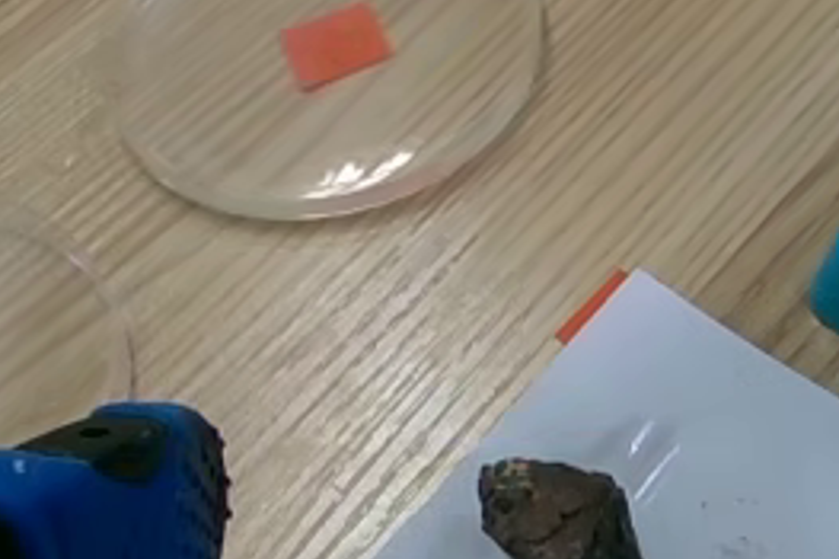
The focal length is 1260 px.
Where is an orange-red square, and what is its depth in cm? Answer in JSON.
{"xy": [333, 46], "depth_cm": 26.4}
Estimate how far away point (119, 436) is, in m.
0.100
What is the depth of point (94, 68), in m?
0.268
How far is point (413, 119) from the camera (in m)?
0.252
